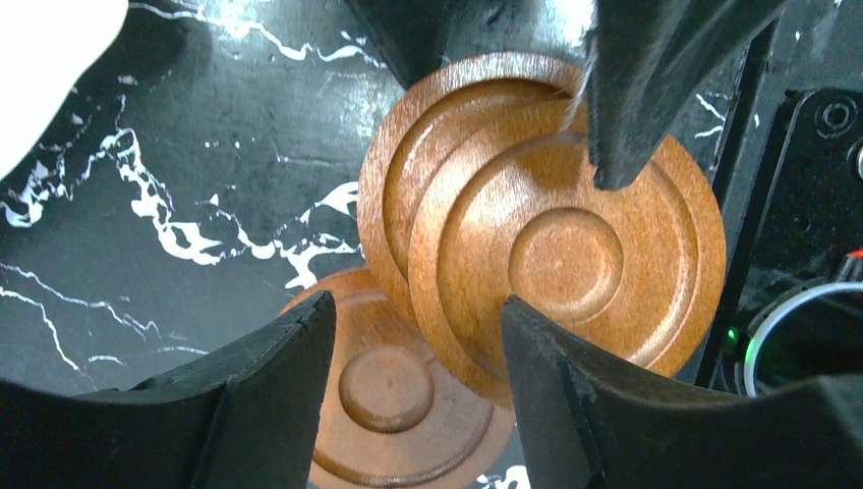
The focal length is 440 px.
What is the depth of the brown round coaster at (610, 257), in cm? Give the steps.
Actual span: about 10.7 cm
Opposite edges: (409, 276), (719, 218)
Apparent span = sqrt((719 - 409)^2 + (276 - 218)^2) = 315 px
Depth = focal length * actual span / apparent span = 440 * 10.7 / 315 = 14.9 cm
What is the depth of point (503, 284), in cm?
15.1
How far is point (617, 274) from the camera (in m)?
0.153
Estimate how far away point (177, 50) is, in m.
0.169
